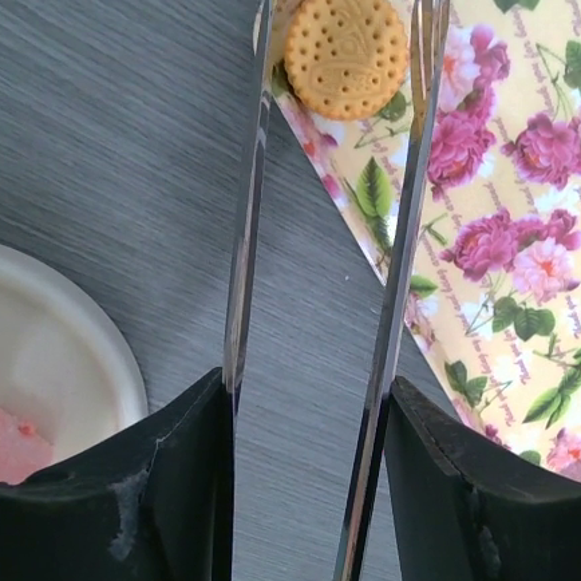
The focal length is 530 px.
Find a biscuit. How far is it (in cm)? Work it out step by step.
Pixel: (346, 46)
Opposite edges: (284, 60), (407, 60)
Span in the image = 407 - 284 = 123 px
Physical span: about 4.9 cm
Distance = focal length * physical span / span in the image = 530 * 4.9 / 123 = 21.1 cm
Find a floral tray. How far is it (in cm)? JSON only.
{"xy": [574, 315], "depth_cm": 26.7}
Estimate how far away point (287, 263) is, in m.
0.236
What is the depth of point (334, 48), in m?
0.198
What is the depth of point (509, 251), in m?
0.248
